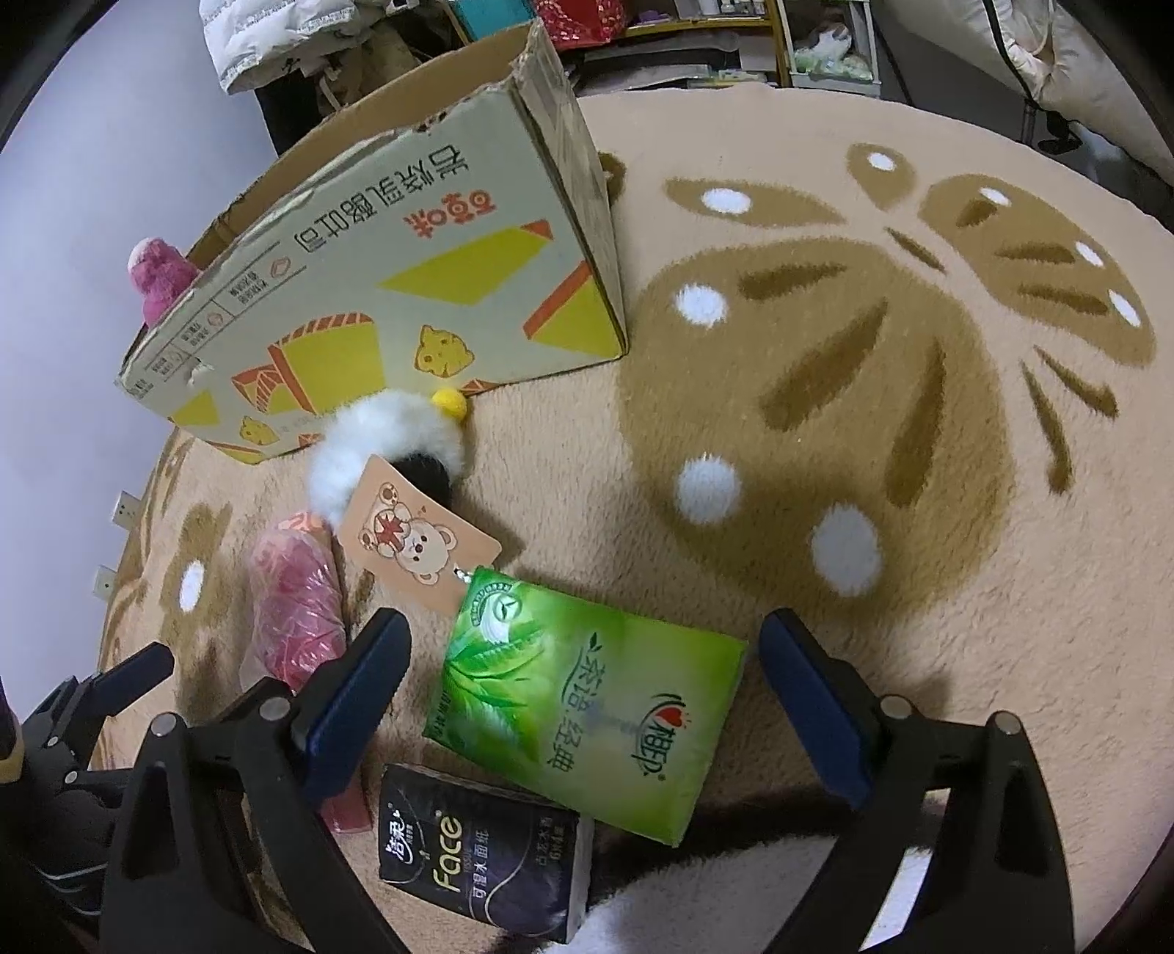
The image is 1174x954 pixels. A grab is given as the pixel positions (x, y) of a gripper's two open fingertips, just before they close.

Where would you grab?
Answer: [[548, 813], [630, 575]]

